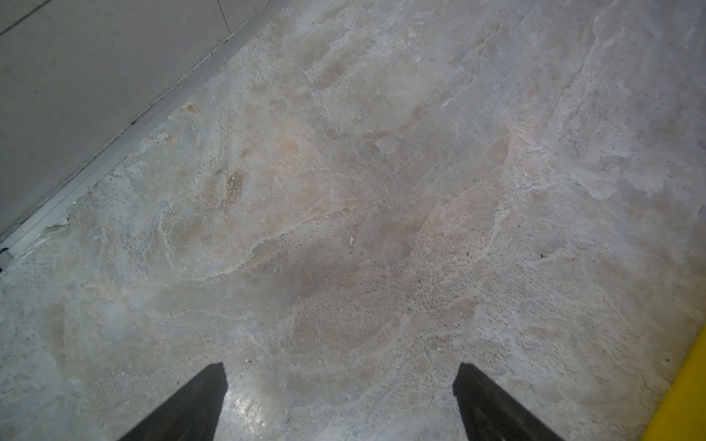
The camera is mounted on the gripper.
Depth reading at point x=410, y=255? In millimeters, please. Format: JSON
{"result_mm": 180}
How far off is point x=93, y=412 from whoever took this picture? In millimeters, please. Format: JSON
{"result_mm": 146}
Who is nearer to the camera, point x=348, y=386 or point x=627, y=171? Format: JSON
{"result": "point x=348, y=386"}
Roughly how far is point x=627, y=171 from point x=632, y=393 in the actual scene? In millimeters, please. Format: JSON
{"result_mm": 162}
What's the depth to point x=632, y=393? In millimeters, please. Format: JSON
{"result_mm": 170}
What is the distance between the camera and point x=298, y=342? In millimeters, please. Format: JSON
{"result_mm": 162}
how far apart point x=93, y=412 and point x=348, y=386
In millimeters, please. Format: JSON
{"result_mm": 153}
